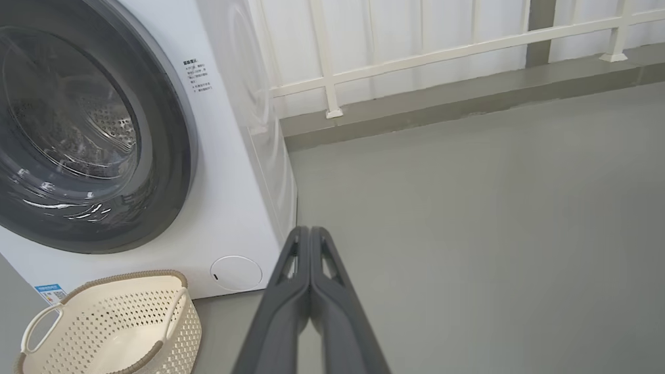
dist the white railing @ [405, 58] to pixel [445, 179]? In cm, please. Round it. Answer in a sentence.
It's about 52 cm.
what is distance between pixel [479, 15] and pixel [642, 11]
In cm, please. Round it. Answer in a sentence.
That's roughly 58 cm.
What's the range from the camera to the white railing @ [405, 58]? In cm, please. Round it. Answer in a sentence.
I'd estimate 120 cm.
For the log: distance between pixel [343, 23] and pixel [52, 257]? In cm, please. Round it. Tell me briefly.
~110 cm
